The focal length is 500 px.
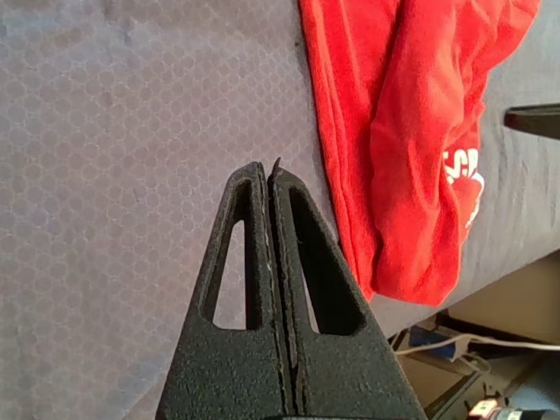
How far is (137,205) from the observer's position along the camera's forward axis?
0.21 m

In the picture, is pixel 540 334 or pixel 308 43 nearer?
pixel 308 43

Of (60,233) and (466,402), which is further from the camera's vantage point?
(466,402)

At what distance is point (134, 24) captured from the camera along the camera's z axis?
20.3 centimetres

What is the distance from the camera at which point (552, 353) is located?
4.276 ft

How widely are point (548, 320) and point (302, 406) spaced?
1324 millimetres

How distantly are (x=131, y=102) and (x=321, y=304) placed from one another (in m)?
0.14

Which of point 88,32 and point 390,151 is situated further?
point 390,151

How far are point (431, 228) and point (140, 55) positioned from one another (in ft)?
0.73

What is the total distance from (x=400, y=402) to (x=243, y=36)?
213 millimetres

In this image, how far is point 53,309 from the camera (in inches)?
7.39

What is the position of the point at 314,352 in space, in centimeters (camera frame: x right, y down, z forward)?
(0.5, 2.3, 8.3)

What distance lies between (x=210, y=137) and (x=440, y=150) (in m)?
0.15

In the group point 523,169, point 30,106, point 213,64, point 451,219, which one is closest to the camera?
point 30,106

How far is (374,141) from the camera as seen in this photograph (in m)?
0.33

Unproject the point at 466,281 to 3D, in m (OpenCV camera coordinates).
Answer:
(0.187, 0.072, 0.530)

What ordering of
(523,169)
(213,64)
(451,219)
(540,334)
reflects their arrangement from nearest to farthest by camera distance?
(213,64)
(451,219)
(523,169)
(540,334)

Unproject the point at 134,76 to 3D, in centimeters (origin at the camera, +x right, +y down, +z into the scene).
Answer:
(-6.3, -5.8, 20.6)

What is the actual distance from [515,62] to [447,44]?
0.27 m

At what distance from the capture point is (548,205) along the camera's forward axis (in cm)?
64.4

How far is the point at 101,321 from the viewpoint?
204 millimetres

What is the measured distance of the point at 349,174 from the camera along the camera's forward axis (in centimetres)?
32.1

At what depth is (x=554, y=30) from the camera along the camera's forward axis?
0.60m
